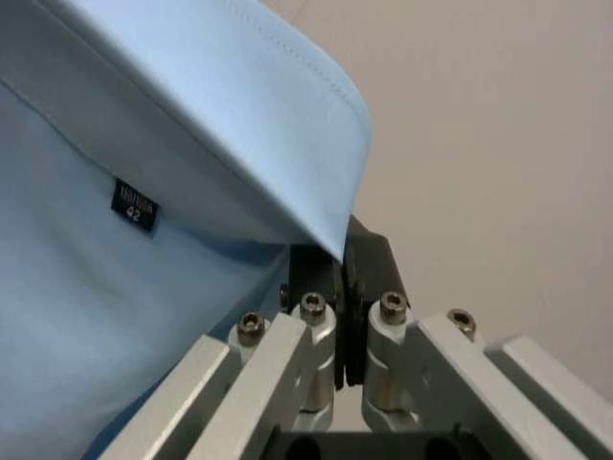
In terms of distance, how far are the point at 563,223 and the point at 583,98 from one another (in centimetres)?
13.7

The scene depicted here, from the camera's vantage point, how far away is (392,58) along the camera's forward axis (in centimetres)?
45.6

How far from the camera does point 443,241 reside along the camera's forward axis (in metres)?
0.494

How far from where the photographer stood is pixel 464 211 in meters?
0.481

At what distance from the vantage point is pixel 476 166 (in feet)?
1.533

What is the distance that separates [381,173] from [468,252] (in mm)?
169

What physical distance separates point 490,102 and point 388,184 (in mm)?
170

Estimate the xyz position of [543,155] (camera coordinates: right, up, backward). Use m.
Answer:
(0.355, 0.085, -0.456)

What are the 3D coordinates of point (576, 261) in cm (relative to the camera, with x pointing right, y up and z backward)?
(42.0, -3.3, -47.4)

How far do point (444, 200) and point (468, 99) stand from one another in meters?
0.116

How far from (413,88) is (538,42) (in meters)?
0.176

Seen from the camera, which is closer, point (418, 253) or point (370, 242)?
point (370, 242)

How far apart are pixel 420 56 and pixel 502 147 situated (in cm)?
15.9

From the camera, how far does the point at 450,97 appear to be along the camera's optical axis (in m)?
0.455

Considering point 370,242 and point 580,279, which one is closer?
point 370,242

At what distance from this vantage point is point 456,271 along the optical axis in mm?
498

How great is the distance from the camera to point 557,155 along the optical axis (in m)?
0.454

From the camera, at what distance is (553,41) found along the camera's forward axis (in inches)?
16.98

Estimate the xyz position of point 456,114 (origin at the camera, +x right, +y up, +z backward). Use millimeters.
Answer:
(226, 131, -458)

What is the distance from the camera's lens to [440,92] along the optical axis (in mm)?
456
